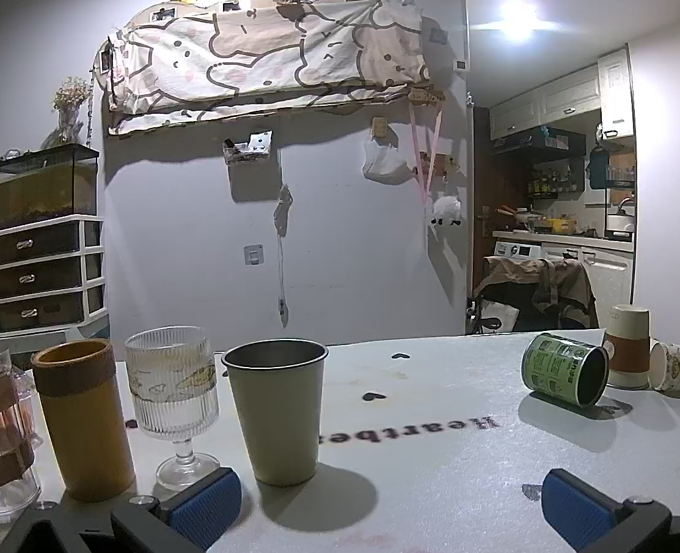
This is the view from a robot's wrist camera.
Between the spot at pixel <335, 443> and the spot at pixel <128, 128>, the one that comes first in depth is the spot at pixel <335, 443>.
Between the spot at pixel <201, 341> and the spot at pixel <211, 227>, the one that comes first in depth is the spot at pixel <201, 341>.
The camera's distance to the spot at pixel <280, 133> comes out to 1.31 meters.
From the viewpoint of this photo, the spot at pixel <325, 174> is 1.34 meters away.
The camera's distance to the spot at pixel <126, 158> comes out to 1.25 meters.
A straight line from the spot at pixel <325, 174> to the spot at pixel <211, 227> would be 0.37 meters long.
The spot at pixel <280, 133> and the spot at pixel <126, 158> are 0.47 meters apart.
